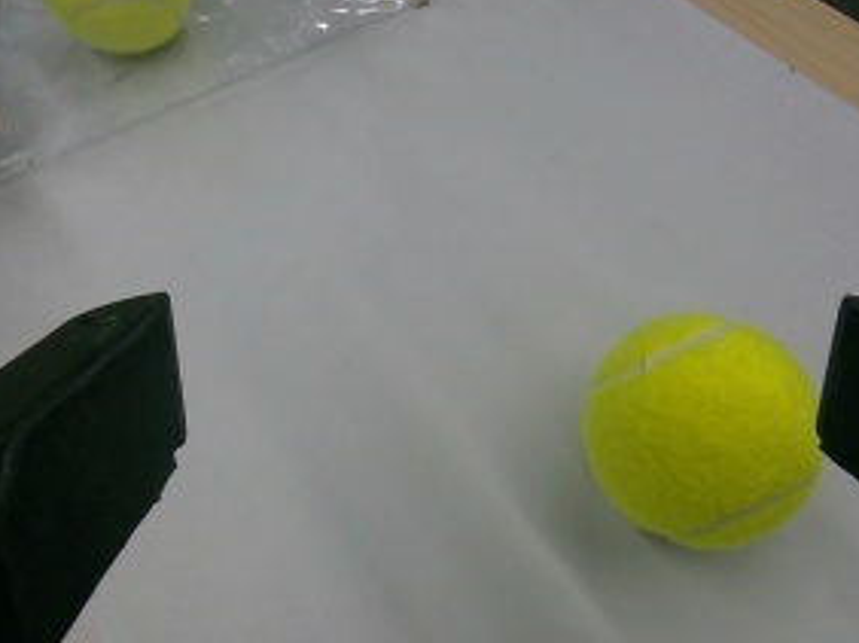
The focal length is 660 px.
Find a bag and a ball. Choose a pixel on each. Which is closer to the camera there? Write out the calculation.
Bag: pixel (178, 50), depth: about 33.6 cm
Ball: pixel (702, 428), depth: about 16.5 cm
Comparison: 16.5 < 33.6
Answer: ball
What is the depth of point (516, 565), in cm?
20.5
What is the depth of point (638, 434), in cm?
17.4
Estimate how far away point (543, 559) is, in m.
0.206
